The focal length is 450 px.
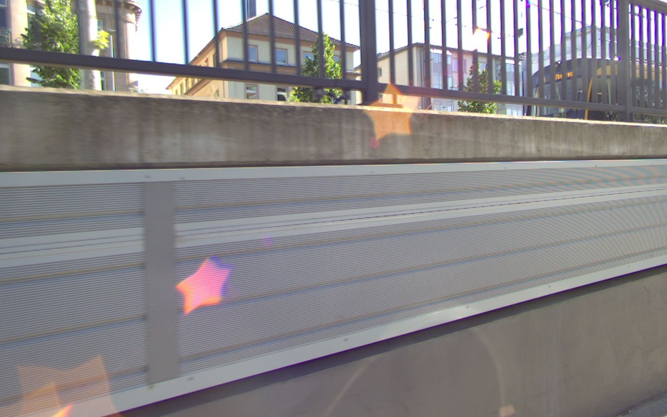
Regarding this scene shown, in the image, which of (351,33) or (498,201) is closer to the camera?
(351,33)

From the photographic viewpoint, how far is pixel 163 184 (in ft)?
4.83

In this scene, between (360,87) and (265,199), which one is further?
(360,87)

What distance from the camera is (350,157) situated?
2004mm

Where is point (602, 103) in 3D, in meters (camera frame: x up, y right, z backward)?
(0.74, 1.96, -3.31)

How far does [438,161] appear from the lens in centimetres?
232

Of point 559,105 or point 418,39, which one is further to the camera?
point 559,105

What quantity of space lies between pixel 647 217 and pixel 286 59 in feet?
9.59

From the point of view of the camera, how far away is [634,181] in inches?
128

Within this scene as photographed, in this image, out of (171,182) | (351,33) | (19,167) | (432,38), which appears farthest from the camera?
(432,38)

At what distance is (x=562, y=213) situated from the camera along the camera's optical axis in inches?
109

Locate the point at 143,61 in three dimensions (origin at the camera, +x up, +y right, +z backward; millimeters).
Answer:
(541, -727, -1674)

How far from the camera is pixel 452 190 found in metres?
2.29

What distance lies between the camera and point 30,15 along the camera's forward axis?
58.9 inches

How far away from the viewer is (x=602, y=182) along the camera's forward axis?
3.03m

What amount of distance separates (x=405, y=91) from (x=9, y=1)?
1716mm

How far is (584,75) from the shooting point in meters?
3.21

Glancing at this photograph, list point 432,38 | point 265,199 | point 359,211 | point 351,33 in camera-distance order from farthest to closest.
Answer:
1. point 432,38
2. point 351,33
3. point 359,211
4. point 265,199

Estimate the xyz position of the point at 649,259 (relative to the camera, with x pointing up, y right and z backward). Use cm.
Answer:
(-36, 230, -335)

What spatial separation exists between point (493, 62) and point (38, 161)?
2.43 meters

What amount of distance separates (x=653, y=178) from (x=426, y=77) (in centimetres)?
221

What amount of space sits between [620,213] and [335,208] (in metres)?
2.32

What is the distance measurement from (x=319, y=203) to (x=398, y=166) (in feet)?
1.48
